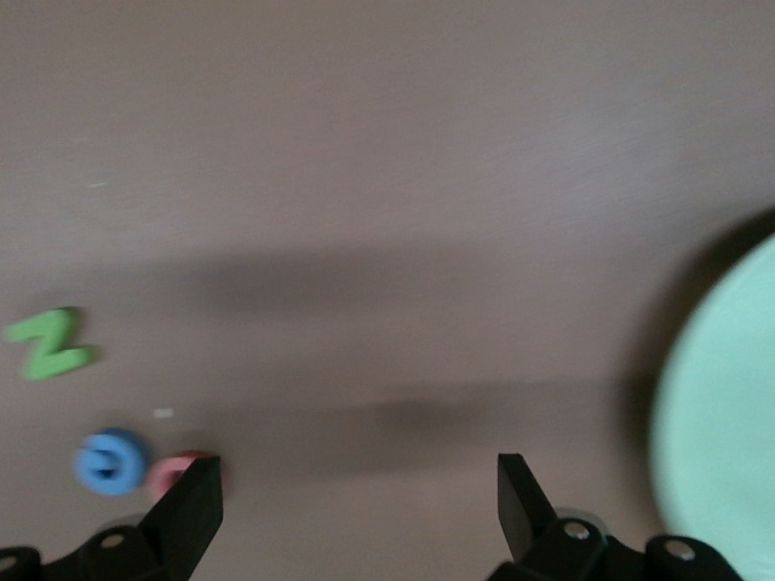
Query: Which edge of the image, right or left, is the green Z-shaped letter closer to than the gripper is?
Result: Left.
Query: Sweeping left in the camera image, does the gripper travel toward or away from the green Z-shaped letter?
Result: Toward.
